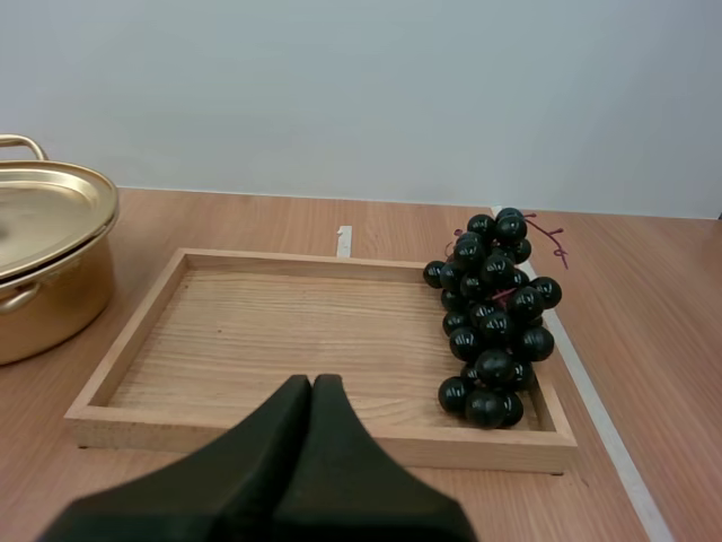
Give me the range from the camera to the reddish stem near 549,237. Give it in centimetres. 43.4 cm
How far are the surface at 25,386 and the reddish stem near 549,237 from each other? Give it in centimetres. 43.9 cm
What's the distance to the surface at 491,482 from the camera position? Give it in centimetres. 22.5 cm
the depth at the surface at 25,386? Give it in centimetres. 26.1 cm
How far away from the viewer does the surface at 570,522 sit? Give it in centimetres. 21.1 cm
